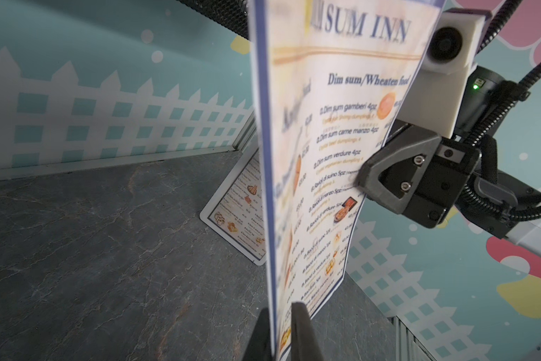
What's the lateral misalignment of the menu at 340,38 relative to the jaws? Answer: right: 2.3 centimeters
Compute the depth of the menu at 340,38 in camera coordinates. Answer: approx. 8.9 centimeters
